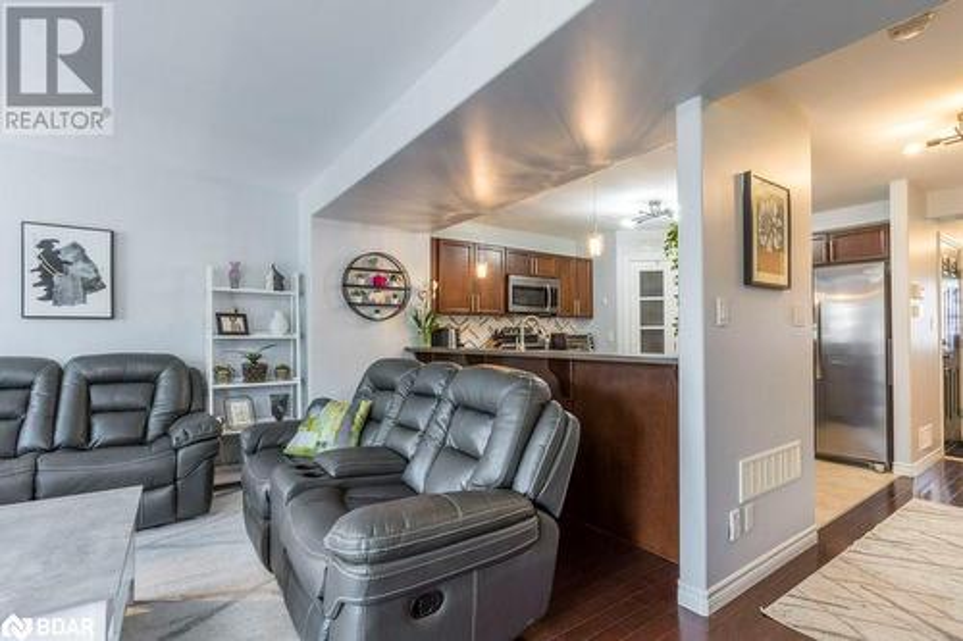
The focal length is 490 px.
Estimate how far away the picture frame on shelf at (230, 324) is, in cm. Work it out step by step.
Opposite edges: (215, 323), (249, 323)
True size ≈ 28.0 cm
Size in pixels = 249 − 215 = 34 px
Depth = focal length × true size / size in pixels = 490 × 28.0 / 34 = 403.5 cm
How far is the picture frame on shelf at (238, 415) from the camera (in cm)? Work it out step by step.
Opposite edges: (240, 396), (240, 430)
True size ≈ 28.1 cm
Size in pixels = 430 − 396 = 34 px
Depth = focal length × true size / size in pixels = 490 × 28.1 / 34 = 405.0 cm
